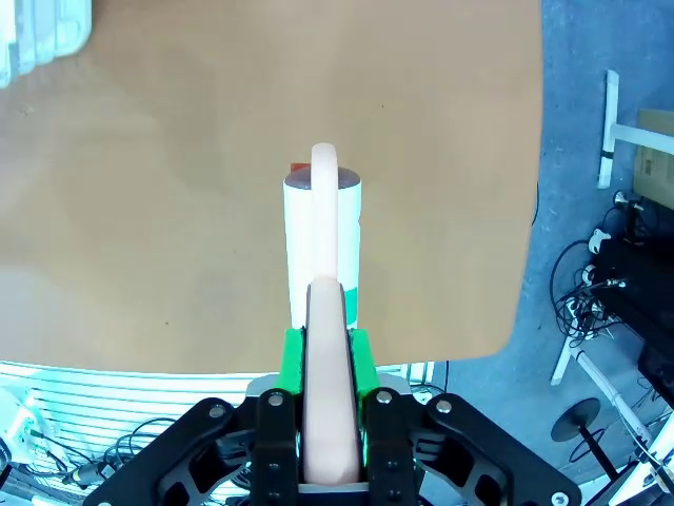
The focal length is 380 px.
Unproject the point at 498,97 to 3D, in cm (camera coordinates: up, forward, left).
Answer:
(18.3, 37.8, -18.2)

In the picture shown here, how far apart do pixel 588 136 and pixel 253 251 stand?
131.6 centimetres

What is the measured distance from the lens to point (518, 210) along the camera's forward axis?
427mm

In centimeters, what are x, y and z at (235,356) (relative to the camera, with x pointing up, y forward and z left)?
(-12.7, 48.0, 13.4)

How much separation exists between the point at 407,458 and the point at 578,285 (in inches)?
63.20

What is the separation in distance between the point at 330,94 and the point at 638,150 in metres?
1.47

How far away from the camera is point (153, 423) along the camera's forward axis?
0.63 m

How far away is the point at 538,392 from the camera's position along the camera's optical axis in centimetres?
158.1

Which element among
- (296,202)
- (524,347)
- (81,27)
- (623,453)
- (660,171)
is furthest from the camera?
(623,453)

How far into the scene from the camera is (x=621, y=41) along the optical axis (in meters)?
0.99

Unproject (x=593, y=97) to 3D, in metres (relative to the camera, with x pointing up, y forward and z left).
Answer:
(0.593, 1.082, -0.935)

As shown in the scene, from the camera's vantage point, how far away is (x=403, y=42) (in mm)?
352

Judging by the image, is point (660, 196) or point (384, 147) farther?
point (660, 196)

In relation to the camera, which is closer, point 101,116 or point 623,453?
point 101,116

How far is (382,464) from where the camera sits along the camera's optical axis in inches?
3.79

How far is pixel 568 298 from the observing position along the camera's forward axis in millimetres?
1375

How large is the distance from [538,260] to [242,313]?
1.23m

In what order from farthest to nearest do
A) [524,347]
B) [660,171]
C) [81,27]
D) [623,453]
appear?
1. [623,453]
2. [524,347]
3. [660,171]
4. [81,27]

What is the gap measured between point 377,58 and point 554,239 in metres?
1.22

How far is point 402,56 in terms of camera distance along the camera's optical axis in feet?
1.17

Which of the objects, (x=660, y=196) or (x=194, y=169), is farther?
(x=660, y=196)

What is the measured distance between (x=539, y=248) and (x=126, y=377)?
136.6 centimetres

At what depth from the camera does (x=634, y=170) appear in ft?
3.89
